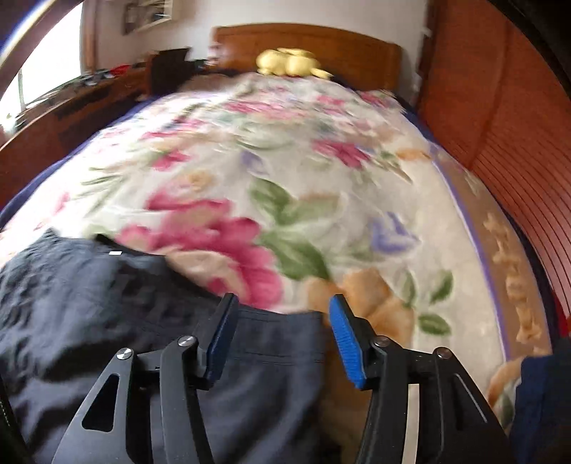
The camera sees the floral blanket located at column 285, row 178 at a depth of 389 mm.
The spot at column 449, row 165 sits 395 mm from the camera.
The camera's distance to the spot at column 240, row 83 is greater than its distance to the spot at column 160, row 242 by 701 mm.
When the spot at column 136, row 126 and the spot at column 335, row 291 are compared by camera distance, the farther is the spot at column 136, row 126.
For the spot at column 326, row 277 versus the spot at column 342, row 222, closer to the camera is the spot at column 326, row 277.
